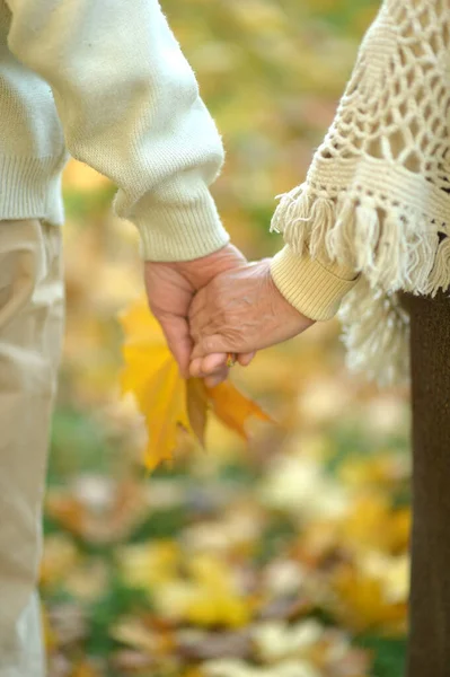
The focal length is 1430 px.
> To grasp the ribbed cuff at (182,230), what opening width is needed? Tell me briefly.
It's about 0.08 meters across.
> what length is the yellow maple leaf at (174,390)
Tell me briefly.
I'd say 0.19 meters.
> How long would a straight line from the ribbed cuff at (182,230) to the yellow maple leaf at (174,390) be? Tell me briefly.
My estimate is 0.21 meters.
